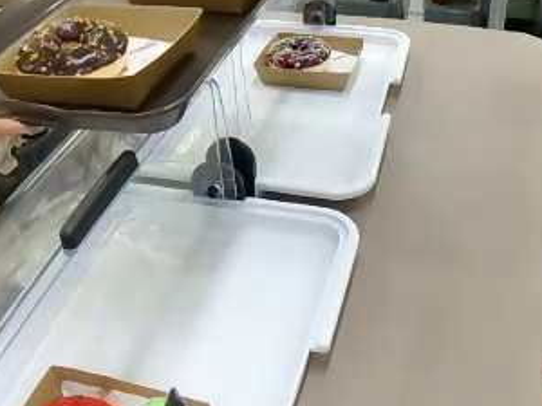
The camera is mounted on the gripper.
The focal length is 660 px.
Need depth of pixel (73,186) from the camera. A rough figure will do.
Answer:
46 cm from the camera.
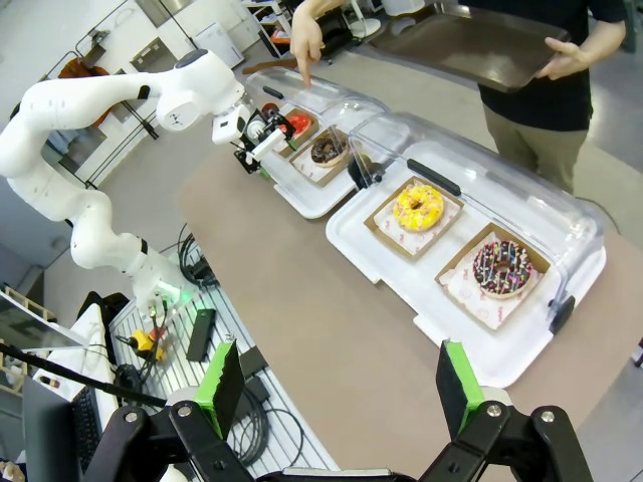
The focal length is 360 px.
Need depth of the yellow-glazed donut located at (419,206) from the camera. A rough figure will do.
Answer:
65 cm from the camera.
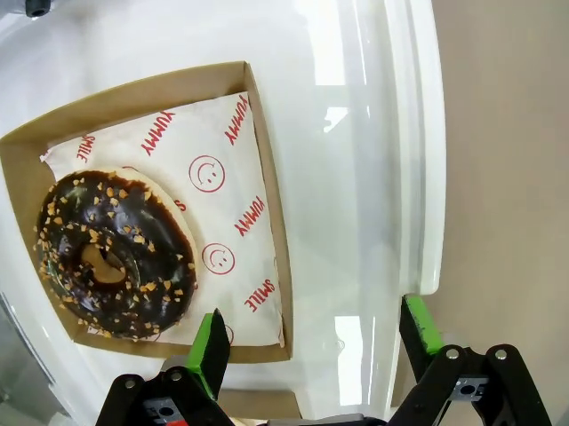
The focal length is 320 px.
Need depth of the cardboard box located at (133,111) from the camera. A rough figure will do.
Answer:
13 cm from the camera.
